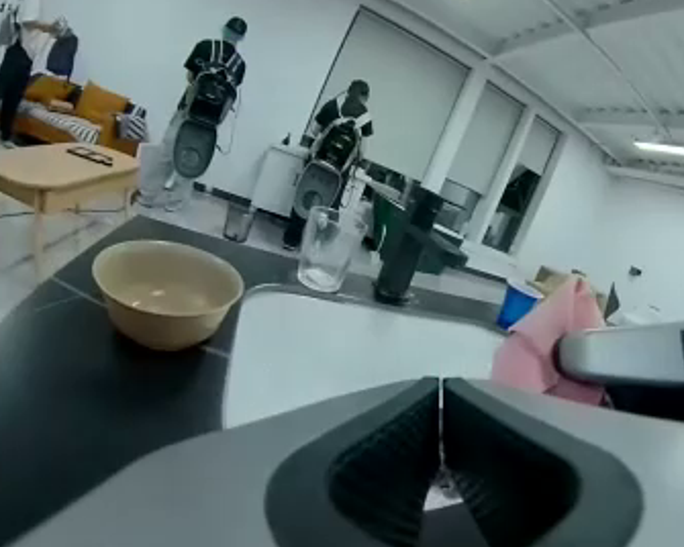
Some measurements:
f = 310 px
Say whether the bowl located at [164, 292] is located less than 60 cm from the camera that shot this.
Yep

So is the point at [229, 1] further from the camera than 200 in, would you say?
Nope

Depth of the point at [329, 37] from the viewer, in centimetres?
The estimated depth of the point at [329, 37] from the camera is 284.1 cm.

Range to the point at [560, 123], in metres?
The distance from the camera to the point at [560, 123] is 3.407 m.

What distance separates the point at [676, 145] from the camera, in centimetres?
From the viewpoint of this photo, the point at [676, 145] is 194.1 cm away.

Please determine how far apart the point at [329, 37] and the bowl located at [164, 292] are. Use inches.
The distance separating the point at [329, 37] and the bowl located at [164, 292] is roughly 141.6 in.

